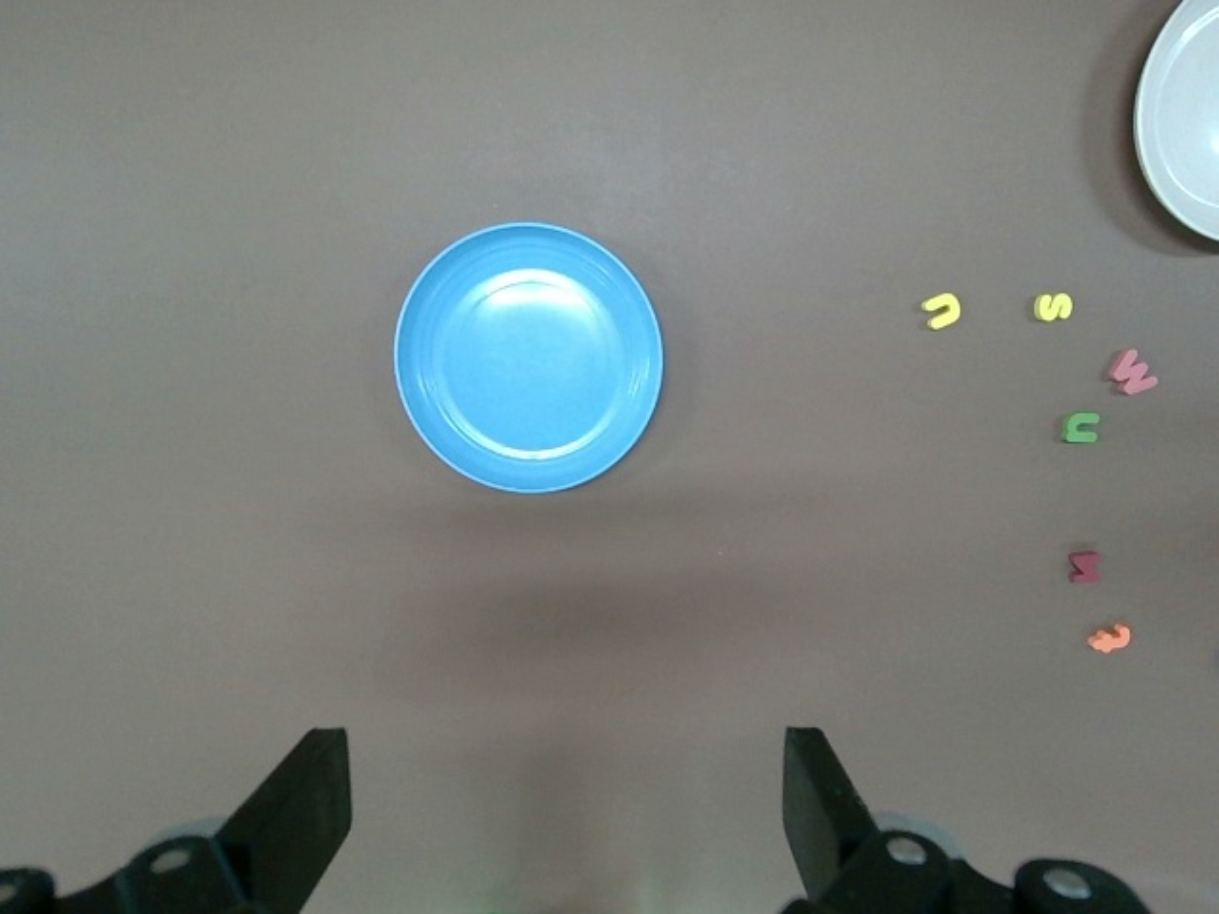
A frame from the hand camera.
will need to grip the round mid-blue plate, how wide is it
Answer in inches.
7.7 inches
